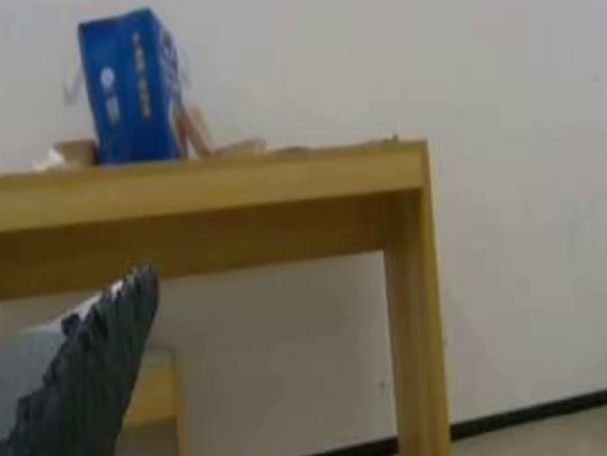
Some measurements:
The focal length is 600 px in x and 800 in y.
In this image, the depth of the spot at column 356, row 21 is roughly 6.7 feet.
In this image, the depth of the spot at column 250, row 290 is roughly 6.4 feet.
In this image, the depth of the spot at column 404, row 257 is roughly 5.8 feet.
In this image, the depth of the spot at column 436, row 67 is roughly 6.8 feet.
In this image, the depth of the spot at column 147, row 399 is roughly 5.5 feet.
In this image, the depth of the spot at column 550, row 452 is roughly 5.8 feet.
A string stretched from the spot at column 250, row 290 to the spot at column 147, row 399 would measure 1.4 feet.
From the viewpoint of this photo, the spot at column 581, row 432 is 6.2 feet away.
